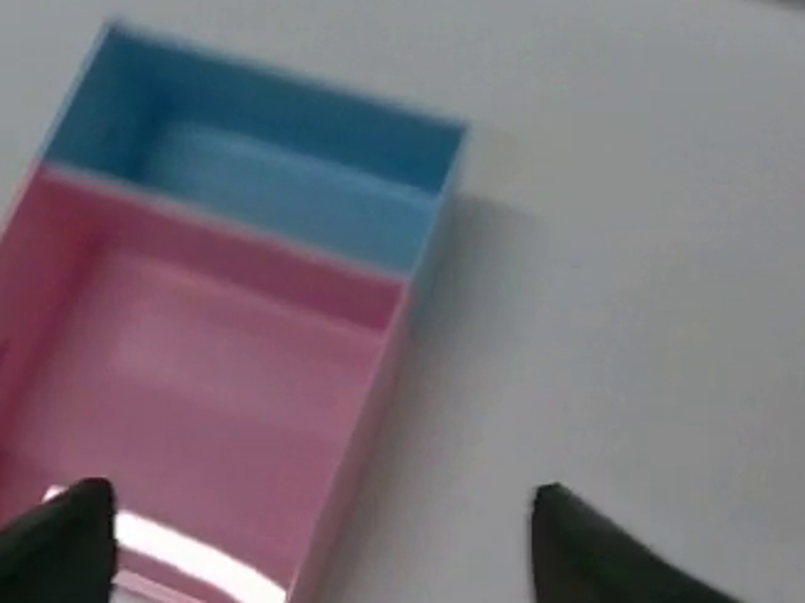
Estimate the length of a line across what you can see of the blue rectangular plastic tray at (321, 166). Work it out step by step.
True span ≈ 17.7 cm
Edge pixels: (76, 86), (446, 205)
Span in pixels = √((446 - 76)² + (205 - 86)²) = 389 px
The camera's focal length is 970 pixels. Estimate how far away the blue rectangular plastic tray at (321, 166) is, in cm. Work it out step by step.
Depth = focal length × true span / span in pixels = 970 × 17.7 / 389 = 44.1 cm
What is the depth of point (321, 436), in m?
0.436
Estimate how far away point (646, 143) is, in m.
0.476
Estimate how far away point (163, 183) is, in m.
0.477
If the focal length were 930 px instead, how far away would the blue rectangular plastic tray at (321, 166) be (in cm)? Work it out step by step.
Depth = focal length × true span / span in pixels = 930 × 17.7 / 389 = 42.3 cm
